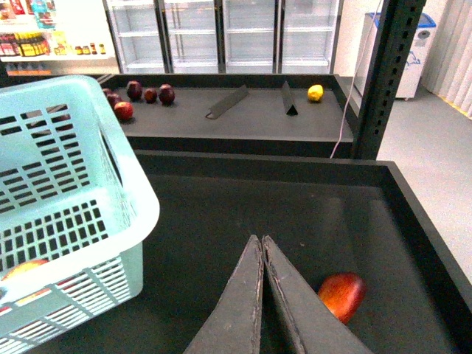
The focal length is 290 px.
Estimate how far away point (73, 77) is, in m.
0.39
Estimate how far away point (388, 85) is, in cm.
66.3
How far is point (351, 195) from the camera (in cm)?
76.2
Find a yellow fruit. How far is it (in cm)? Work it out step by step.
Location: (316, 93)
Opposite edges: (315, 84), (315, 102)
Apparent size = 102 - 84 = 18 px
Physical size ~ 8.4 cm
Distance from the camera = focal length * physical size / apparent size = 290 * 8.4 / 18 = 135.3 cm
